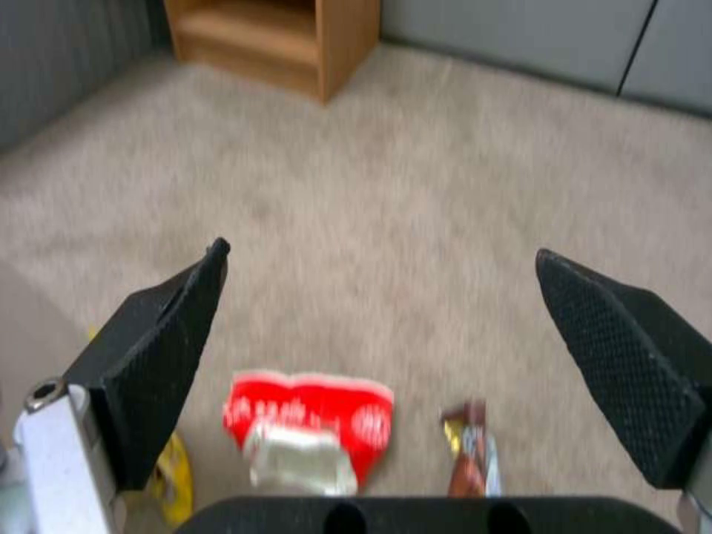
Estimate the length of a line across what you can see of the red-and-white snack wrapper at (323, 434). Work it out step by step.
Physical span ≈ 14.2 cm
Edge pixels: (223, 422), (388, 442)
Apparent span = √((388 - 223)² + (442 - 422)²) = 166 px
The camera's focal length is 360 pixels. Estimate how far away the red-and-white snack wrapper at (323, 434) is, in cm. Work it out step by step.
Distance = focal length × physical span / apparent span = 360 × 14.2 / 166 = 30.8 cm
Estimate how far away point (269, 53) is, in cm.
73.1
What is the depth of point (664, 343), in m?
0.07
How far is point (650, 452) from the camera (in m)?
0.08
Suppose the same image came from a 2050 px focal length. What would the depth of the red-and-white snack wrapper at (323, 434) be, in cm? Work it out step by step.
Distance = focal length × physical span / apparent span = 2050 × 14.2 / 166 = 175.4 cm
